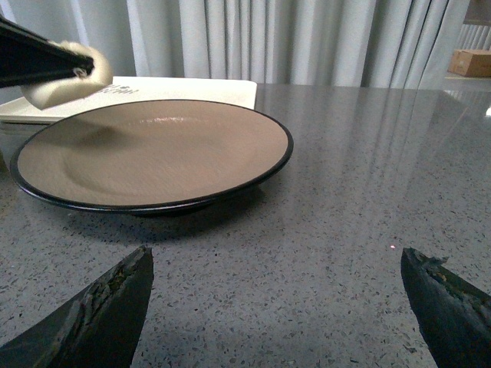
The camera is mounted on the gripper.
Q: How far is the plate at (143, 157) from where the fingertips are?
A: 423 mm
B: 60 mm
C: 116 mm
D: 221 mm
A: D: 221 mm
